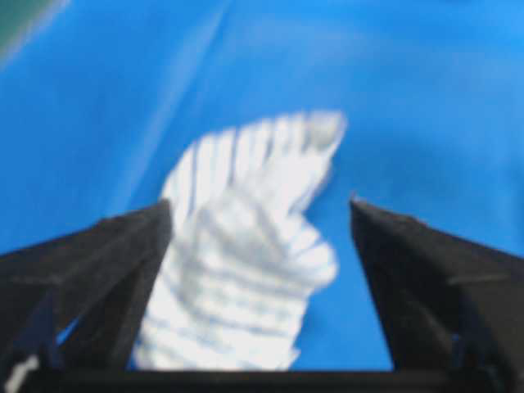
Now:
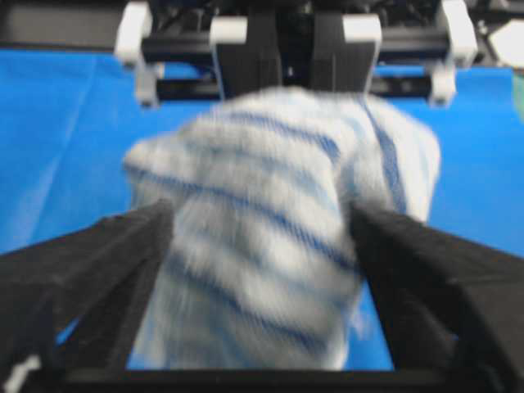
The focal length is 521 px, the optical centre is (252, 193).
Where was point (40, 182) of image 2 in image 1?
[206, 32]
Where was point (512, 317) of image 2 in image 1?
on the gripper
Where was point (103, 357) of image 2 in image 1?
on the gripper
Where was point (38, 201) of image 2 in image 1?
[203, 48]
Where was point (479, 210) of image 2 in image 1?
out of view
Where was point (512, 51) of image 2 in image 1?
out of view
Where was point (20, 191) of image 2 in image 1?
[186, 37]
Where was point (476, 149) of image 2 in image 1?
out of view
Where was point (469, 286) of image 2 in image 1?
on the gripper
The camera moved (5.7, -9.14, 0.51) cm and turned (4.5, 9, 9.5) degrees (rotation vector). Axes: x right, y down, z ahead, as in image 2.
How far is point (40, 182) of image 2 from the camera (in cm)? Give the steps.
In image 1: (206, 32)
Lens distortion: small
With the camera's turn undone = (206, 32) rotated by (-4.5, -9, -9.5) degrees = (101, 88)
Parallax in y = 88 − 182 = -94 px
Pixels from centre = 88 − 193 = -105 px
Depth = (focal length × move down − pixels from centre × move ahead) / parallax = (521 × (-9.14) − (-105) × 0.51) / (-94) = (-4761.94 − (-53.55)) / (-94) = -4708.39 / (-94) = 50.1 cm
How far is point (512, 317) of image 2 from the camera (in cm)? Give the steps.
In image 1: it moves with the camera, so can't triangulate
Depth ≈ 8.7 cm
